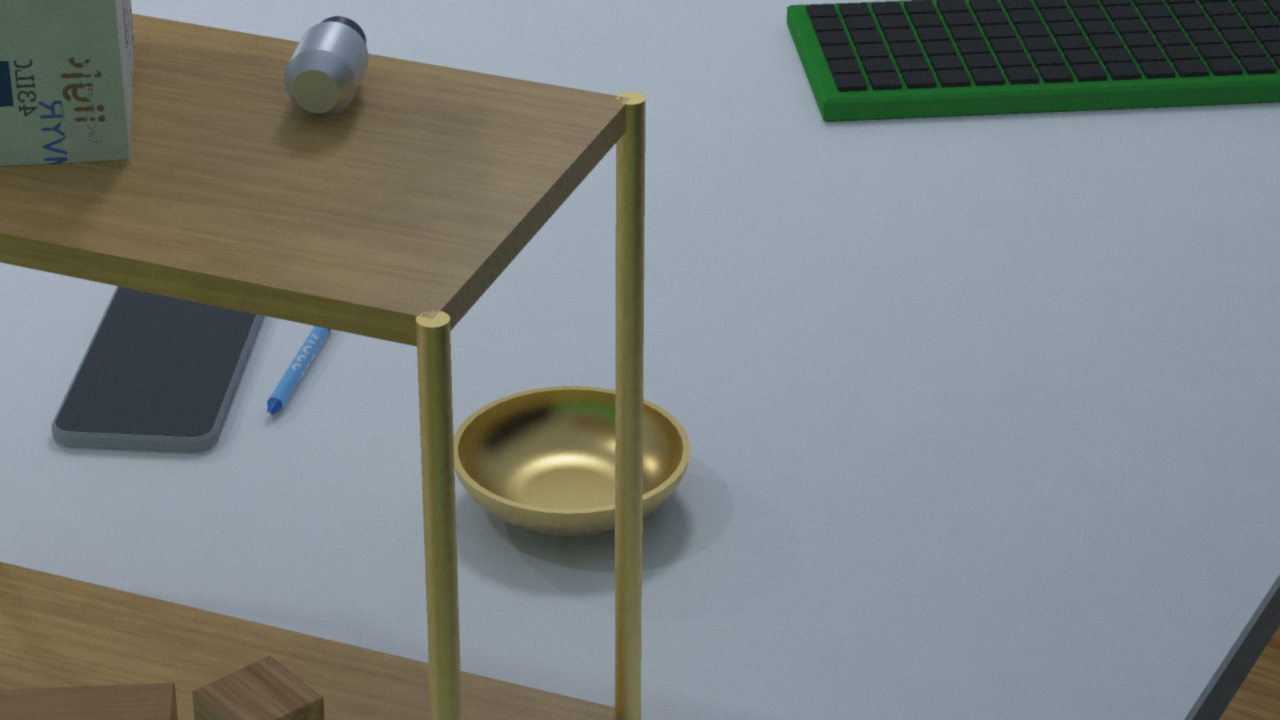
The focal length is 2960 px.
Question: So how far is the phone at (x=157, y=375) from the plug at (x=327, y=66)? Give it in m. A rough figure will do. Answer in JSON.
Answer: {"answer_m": 0.4}

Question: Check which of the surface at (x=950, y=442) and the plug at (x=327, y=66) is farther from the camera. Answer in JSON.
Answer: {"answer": "surface at (x=950, y=442)"}

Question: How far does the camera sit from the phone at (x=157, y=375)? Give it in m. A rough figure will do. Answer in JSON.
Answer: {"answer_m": 1.4}

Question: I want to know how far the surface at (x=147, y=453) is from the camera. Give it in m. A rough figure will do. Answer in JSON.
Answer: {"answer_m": 1.3}

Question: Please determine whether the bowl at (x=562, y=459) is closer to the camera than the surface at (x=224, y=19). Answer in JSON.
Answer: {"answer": true}

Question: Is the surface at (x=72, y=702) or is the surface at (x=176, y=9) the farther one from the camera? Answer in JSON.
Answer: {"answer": "surface at (x=176, y=9)"}

